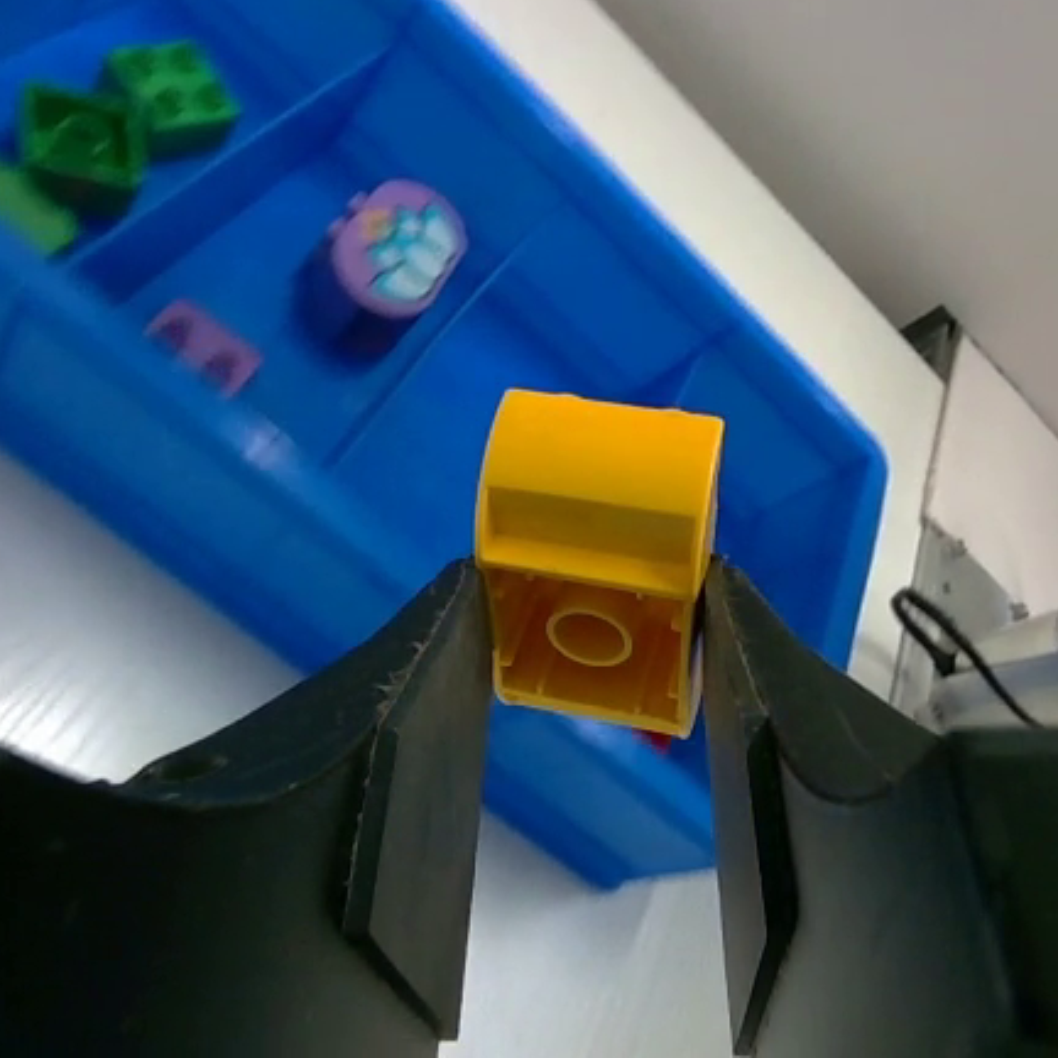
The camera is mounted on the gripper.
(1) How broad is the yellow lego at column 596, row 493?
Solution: Something like 0.033 metres.
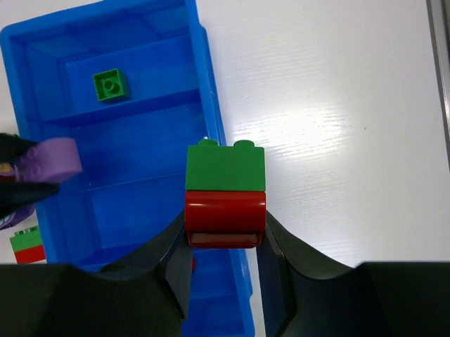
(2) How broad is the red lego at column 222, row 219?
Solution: Something like 0.031 metres.
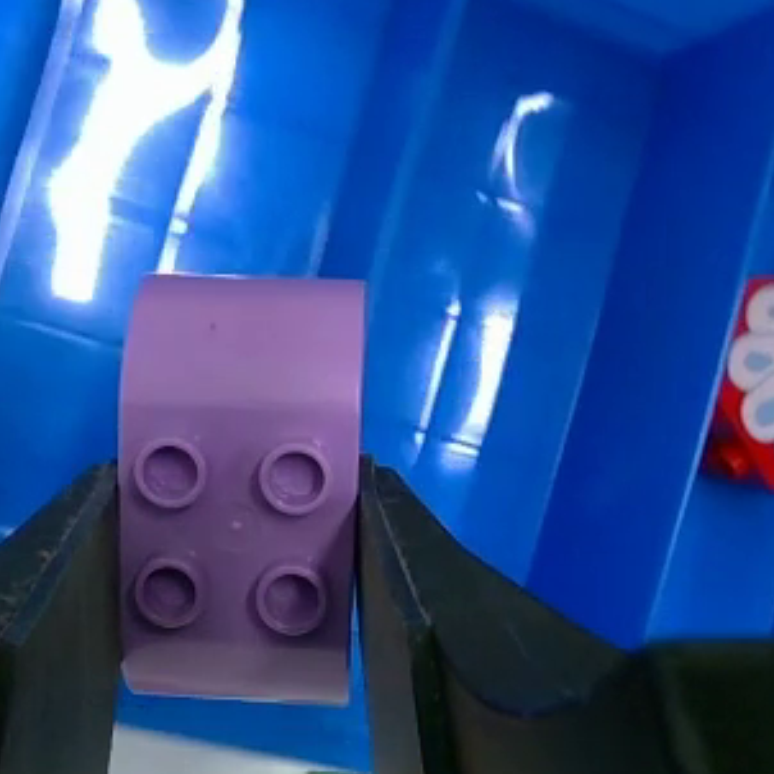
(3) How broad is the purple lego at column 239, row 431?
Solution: Something like 0.031 metres.
